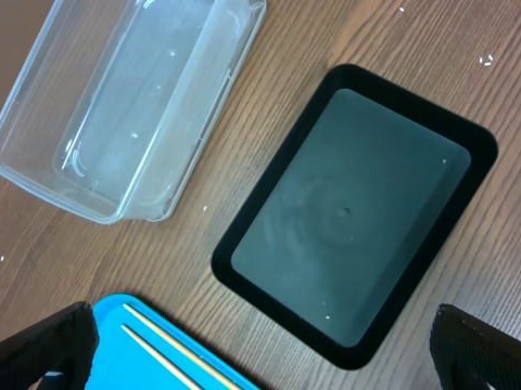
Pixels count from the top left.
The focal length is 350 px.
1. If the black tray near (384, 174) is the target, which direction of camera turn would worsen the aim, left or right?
left
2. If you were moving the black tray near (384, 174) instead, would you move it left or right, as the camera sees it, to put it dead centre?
left
